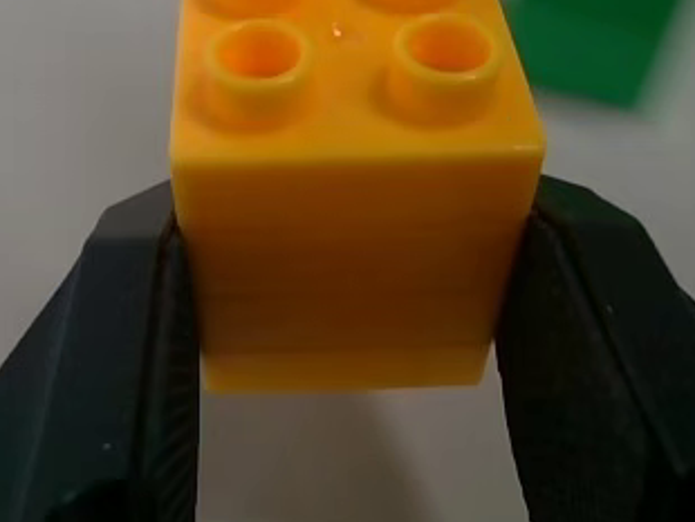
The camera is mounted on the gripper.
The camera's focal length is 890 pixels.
What is the distance between the point at (283, 350) and the point at (332, 227), measured point to point? In cm, please. Roughly is fine. Digits only. 2
Let me know whether the point at (16, 415) is farther from the camera than 10 cm. Answer yes or no. no
From the camera, how far is the point at (326, 252)? In cm, please. Roughly is fine. Digits only. 8
What's the 3D distance the point at (151, 227) to the point at (16, 415)? In cm, please. Roughly is fine. Digits only. 2
Distance of the point at (151, 227) from the lens? In cm, please. Roughly is fine. Digits only. 8
